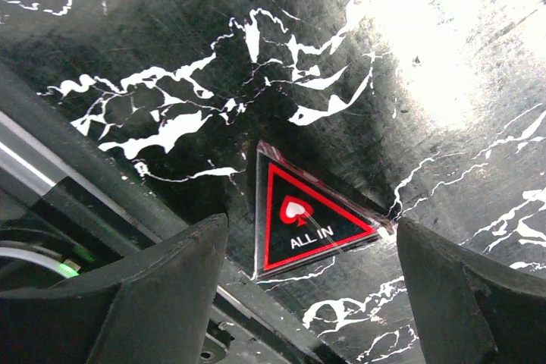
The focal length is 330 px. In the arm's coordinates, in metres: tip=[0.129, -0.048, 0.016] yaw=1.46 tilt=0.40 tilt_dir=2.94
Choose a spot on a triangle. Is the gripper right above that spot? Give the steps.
Triangle: pixel (310, 224)
Going straight down, the gripper lands at: (309, 224)
Error right in the image ≈ 0.001 m
Error up in the image ≈ 0.003 m
Image right, in the arm's axes = (cos(yaw), sin(yaw)) = (cos(1.46), sin(1.46)) = (0.111, 0.994)
Image up, in the arm's axes = (-sin(yaw), cos(yaw)) = (-0.994, 0.111)
Move = error right * image right + error up * image up = 0.001 * (0.111, 0.994) + 0.003 * (-0.994, 0.111) = (-0.003, 0.001) m
Target = tip + move = (0.129, -0.048) + (-0.003, 0.001) = (0.126, -0.047) m
Distance to move = sqrt((-0.003)^2 + 0.001^2) = 0.003 m
Lined up (within 0.02 m)? 0.003 < 0.02, so yes
